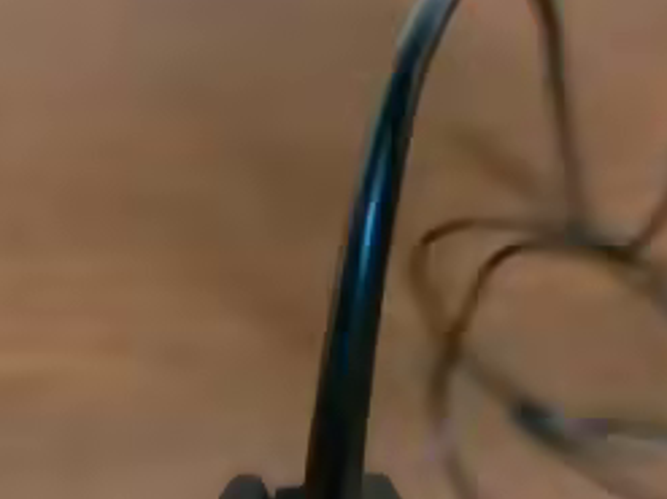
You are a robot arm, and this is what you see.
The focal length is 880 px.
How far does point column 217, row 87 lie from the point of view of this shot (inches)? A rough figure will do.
18 in.
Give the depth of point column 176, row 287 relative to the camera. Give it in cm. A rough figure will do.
42 cm.
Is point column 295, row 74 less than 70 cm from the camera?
Yes.
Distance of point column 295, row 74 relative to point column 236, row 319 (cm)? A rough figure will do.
14 cm.
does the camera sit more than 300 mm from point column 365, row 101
Yes.
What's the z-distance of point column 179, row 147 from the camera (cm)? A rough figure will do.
44 cm.
